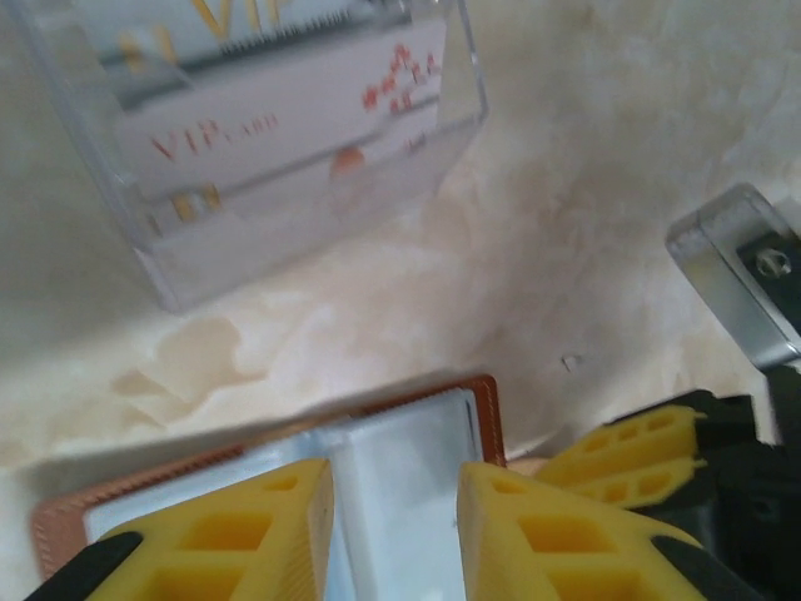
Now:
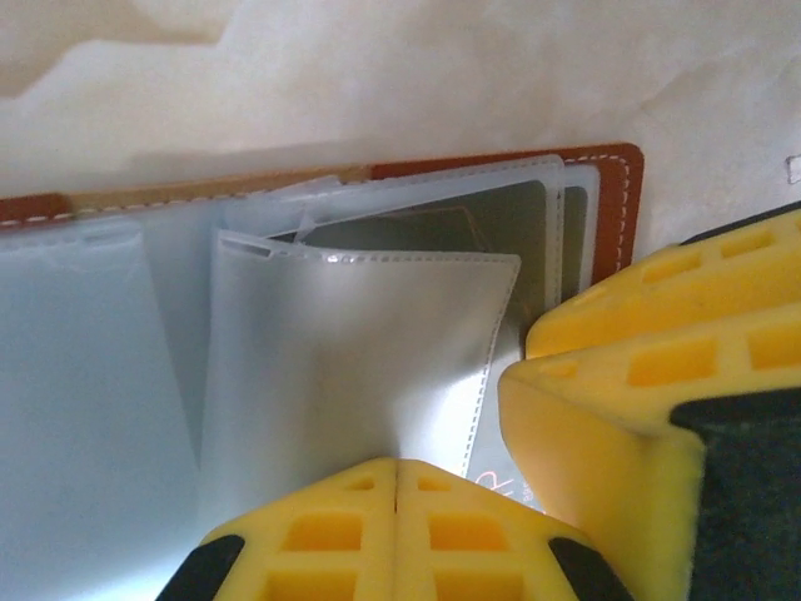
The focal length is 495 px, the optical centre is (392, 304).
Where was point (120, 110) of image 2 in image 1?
[229, 412]
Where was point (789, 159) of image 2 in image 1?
[563, 358]
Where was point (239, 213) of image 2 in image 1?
[281, 447]
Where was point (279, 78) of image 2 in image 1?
[294, 384]
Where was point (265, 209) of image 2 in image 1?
[292, 443]
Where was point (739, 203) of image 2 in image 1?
[541, 387]
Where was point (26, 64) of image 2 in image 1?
[194, 402]
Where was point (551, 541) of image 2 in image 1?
on the gripper
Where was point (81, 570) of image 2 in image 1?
out of view
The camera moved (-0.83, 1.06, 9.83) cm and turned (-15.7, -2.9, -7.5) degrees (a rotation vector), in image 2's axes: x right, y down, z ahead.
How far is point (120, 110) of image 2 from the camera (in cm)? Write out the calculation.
Same point in image 1: (229, 412)
Lens distortion: small
Corrected for the turn = (229, 412) rotated by (15.7, 2.9, 7.5) degrees = (255, 255)
Parallax in y = 255 - 110 = 145 px
Pixels from centre = 255 - 304 = -49 px
Depth = (focal length * move down - pixels from centre * move ahead) / parallax = (495 * 1.06 - (-49) * 9.83) / 145 = (524.7 - (-481.67)) / 145 = 1006.37 / 145 = 6.9 cm
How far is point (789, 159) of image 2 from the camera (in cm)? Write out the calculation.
Same point in image 1: (563, 358)
Lens distortion: small
Corrected for the turn = (563, 358) rotated by (15.7, 2.9, 7.5) degrees = (592, 246)
Parallax in x = 592 - 789 = -197 px
Pixels from centre = 592 - 392 = 200 px
Depth = (focal length * move right - pixels from centre * move ahead) / parallax = (495 * (-0.83) - 200 * 9.83) / (-197) = (-410.85 - 1966) / (-197) = -2376.85 / (-197) = 12.1 cm
